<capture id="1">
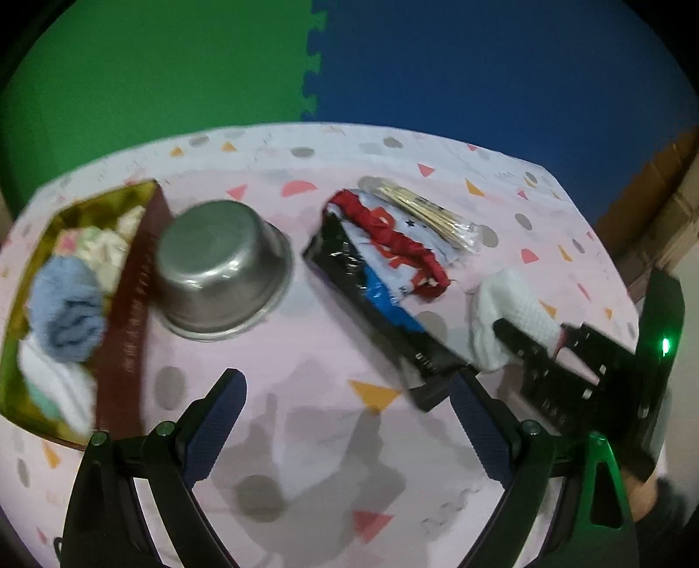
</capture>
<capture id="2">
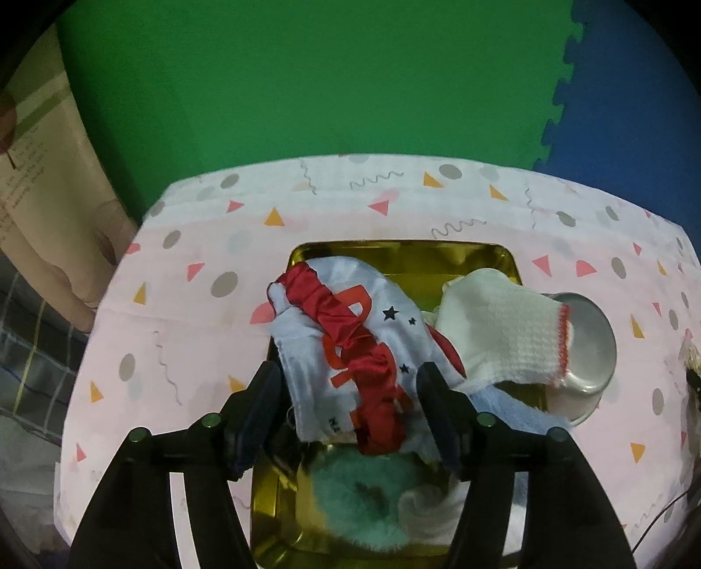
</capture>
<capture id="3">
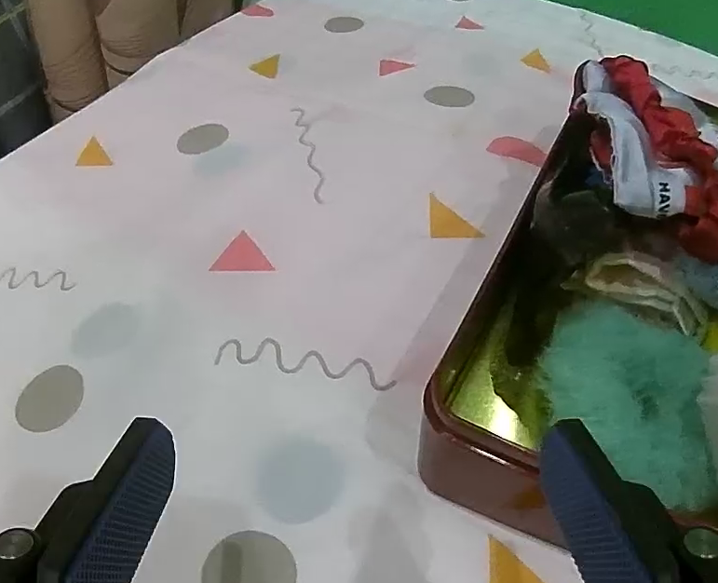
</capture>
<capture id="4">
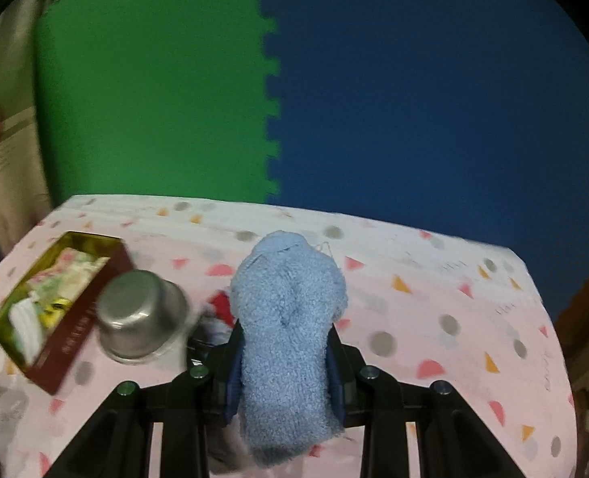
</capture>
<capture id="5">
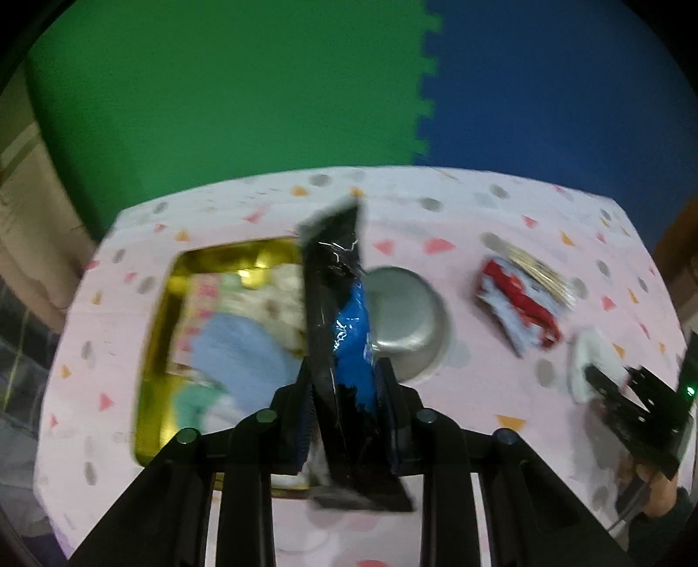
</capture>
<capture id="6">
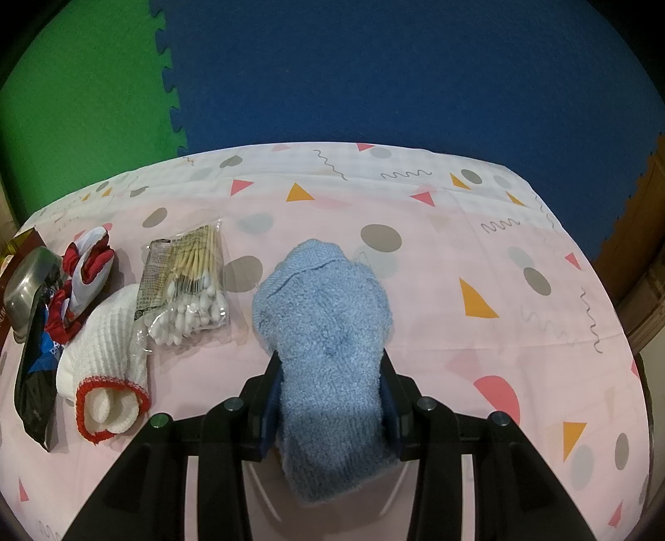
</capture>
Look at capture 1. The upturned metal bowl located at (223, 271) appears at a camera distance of 162 mm.
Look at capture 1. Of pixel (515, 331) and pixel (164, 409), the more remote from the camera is pixel (515, 331).
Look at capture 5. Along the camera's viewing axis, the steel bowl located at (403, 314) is 222 mm out.
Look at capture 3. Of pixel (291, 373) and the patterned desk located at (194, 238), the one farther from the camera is the patterned desk located at (194, 238).
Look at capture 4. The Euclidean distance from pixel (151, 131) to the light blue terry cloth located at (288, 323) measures 508 mm.
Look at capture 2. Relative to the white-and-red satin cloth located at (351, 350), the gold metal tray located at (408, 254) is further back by 73 mm.
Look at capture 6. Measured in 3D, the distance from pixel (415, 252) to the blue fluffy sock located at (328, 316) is 104 mm.
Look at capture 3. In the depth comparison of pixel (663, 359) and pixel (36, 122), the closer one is pixel (663, 359).
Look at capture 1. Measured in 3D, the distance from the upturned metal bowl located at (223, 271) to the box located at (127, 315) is 82 mm.
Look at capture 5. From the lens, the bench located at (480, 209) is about 346 mm away.
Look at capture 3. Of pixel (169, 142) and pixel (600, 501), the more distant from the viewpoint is pixel (169, 142).
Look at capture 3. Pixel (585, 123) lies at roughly 233 mm from the camera.
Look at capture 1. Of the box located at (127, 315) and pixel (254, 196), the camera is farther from pixel (254, 196).
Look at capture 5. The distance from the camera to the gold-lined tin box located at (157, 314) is 226 mm.
